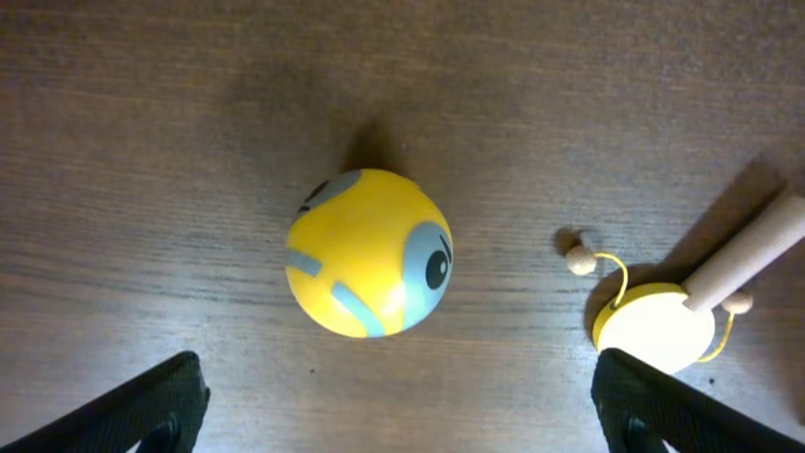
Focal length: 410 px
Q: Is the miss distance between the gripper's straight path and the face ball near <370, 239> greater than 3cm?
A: Nope.
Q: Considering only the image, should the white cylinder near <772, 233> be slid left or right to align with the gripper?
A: Left.
